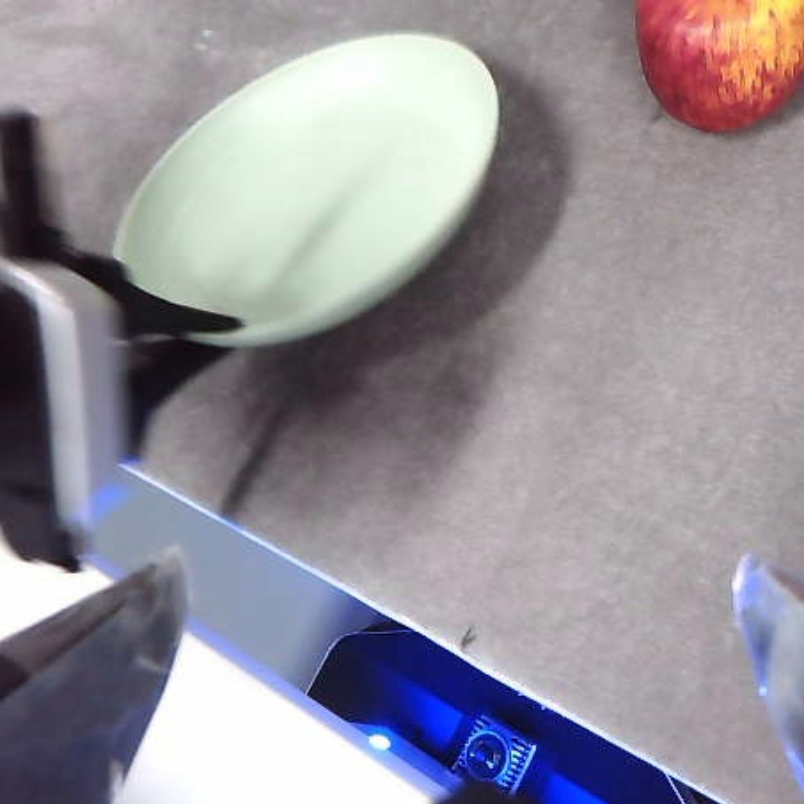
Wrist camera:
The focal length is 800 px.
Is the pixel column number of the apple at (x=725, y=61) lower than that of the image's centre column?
No
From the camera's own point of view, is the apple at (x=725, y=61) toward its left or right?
Right
